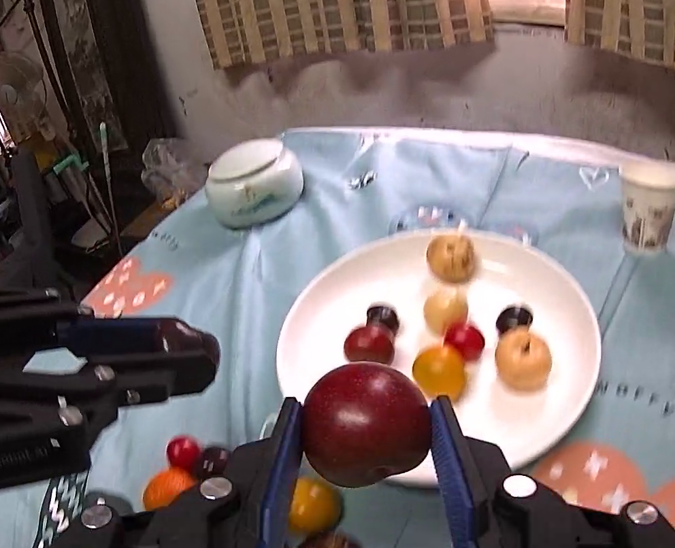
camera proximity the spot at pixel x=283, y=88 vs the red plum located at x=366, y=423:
the red plum located at x=366, y=423
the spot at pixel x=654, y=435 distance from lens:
22 cm
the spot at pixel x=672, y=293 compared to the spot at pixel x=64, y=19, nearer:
the spot at pixel x=672, y=293
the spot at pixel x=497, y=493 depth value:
7 cm
